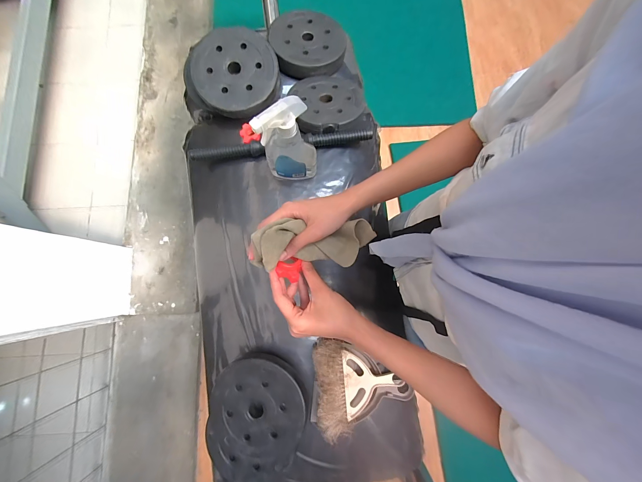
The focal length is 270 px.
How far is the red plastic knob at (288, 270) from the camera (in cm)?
32.4
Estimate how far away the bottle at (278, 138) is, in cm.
47.6
